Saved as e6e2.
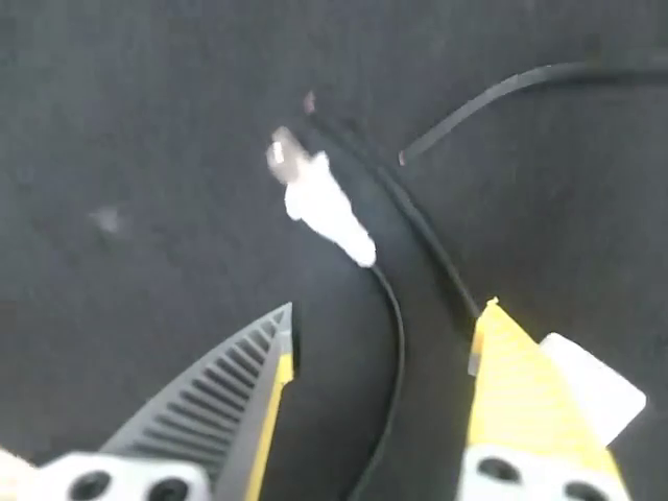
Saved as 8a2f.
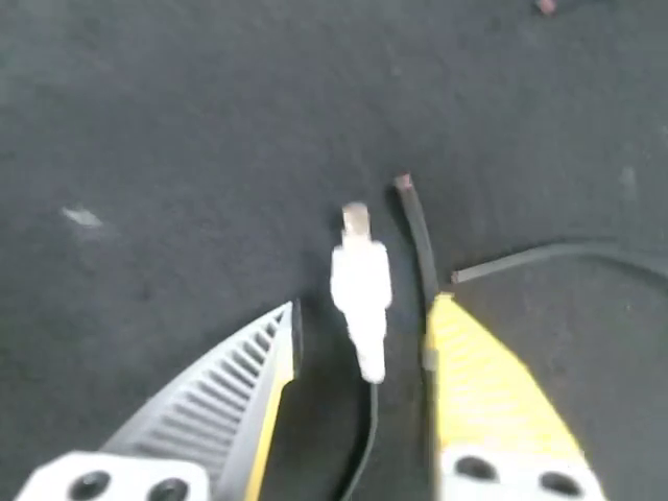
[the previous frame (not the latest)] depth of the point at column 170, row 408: 9.1 cm.
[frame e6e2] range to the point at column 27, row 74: 14.4 cm.
